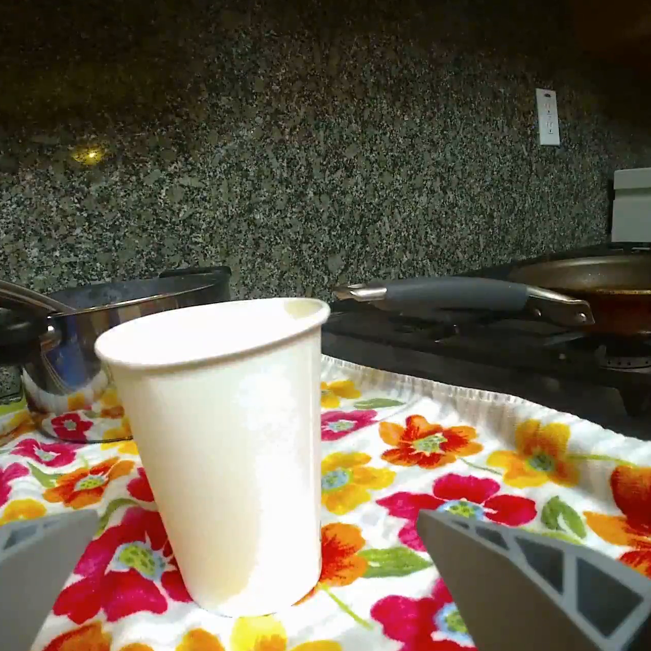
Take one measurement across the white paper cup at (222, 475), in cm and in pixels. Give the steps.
True size ≈ 12.5 cm
Endpoints: (210, 304), (232, 615)
Apparent size = √((232 − 210)² + (615 − 304)²) = 312 px
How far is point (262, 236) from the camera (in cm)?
68.5
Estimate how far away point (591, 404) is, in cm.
29.8
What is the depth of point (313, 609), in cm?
18.3
